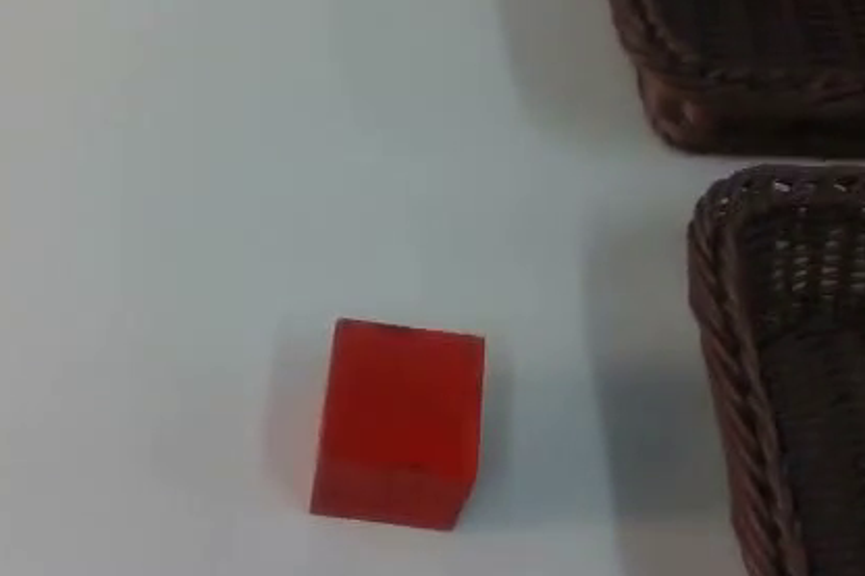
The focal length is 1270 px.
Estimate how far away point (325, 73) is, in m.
0.515
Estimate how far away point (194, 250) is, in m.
0.466
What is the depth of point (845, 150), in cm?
51.0
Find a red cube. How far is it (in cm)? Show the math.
Location: (400, 425)
Opposite edges: (389, 522), (413, 328)
Apparent span = √((413 - 389)² + (522 - 328)²) = 195 px
Actual span ≈ 6.5 cm
Depth = focal length · actual span / apparent span = 1270 · 6.5 / 195 = 42.3 cm
